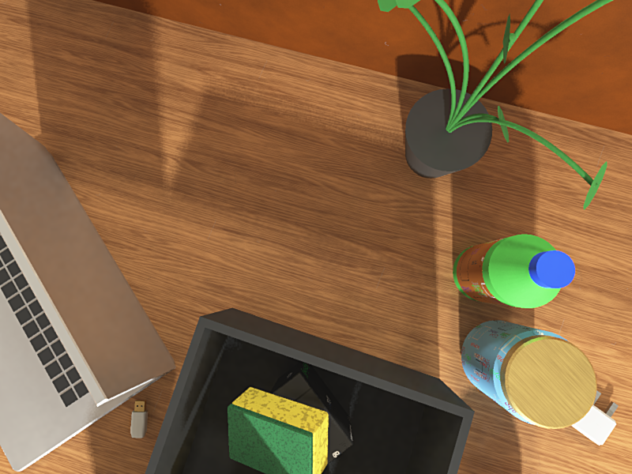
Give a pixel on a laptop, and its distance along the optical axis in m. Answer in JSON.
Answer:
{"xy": [72, 306], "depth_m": 0.319}

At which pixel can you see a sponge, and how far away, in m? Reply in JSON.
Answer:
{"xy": [277, 434], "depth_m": 0.354}

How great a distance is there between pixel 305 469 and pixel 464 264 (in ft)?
0.86

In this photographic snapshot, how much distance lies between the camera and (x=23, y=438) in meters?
0.48

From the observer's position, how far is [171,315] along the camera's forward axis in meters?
0.50

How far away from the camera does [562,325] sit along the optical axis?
47.3cm

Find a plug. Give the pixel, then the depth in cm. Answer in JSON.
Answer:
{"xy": [597, 423], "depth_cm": 44.6}

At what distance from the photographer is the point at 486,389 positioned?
1.326 ft

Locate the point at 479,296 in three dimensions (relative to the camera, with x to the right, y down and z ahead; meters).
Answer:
(0.174, 0.064, 0.431)

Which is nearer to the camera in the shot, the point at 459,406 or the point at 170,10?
the point at 459,406

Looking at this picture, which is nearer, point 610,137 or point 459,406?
point 459,406

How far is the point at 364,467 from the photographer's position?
464mm

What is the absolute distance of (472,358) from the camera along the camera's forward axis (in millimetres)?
430

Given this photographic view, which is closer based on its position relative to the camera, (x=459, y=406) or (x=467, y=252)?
(x=459, y=406)

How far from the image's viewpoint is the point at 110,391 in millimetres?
296

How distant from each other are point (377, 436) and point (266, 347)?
7.87 inches

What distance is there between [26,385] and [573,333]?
2.135 ft

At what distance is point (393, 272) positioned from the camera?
0.49 meters

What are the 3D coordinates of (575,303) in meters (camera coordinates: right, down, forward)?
(0.305, 0.078, 0.475)

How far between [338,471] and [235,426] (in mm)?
164
